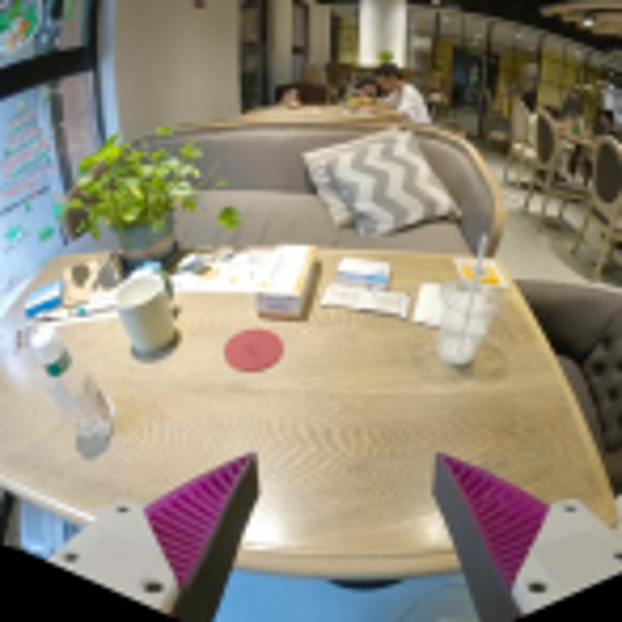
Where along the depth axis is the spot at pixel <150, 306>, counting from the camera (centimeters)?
51

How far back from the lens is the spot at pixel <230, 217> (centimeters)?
74

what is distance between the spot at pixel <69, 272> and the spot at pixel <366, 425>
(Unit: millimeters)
686

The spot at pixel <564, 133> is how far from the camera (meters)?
2.77

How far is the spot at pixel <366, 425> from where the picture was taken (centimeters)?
44

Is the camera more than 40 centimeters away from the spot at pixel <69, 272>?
Yes

